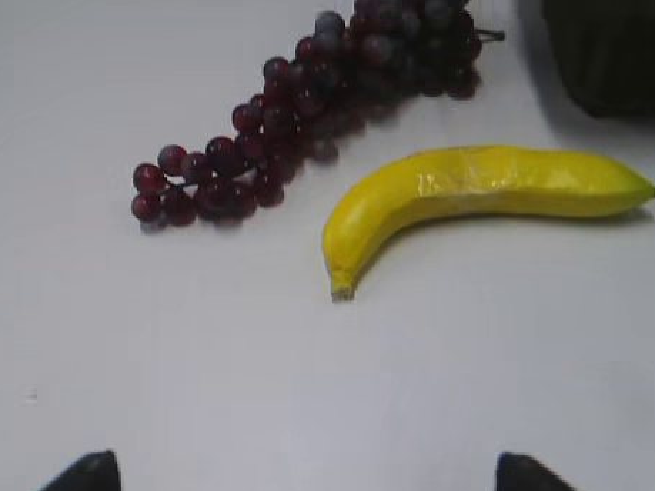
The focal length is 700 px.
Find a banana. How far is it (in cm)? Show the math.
Position in the image: (481, 196)
Edge pixels: (322, 245), (609, 157)
Apparent size = sqrt((609 - 322)^2 + (245 - 157)^2) = 300 px
Actual size ≈ 15.6 cm
Distance = focal length * actual size / apparent size = 700 * 15.6 / 300 = 36.4 cm
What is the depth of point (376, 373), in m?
0.348
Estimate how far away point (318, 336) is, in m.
0.362
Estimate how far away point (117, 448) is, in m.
0.341
